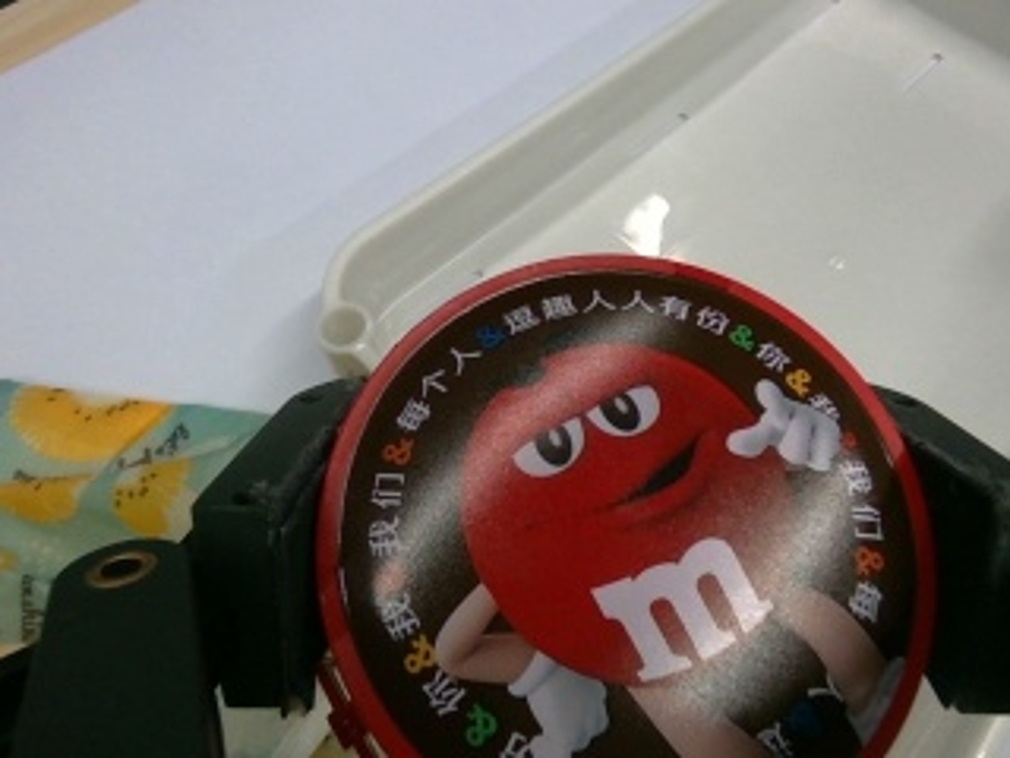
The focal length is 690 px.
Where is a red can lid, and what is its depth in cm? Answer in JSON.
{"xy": [626, 535], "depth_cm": 7.1}
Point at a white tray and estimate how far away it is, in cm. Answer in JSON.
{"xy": [923, 162], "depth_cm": 27.9}
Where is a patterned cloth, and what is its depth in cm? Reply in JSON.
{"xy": [23, 472], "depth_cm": 19.6}
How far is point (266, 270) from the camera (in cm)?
24.6
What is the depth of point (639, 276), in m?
0.080
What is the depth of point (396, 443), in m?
0.073
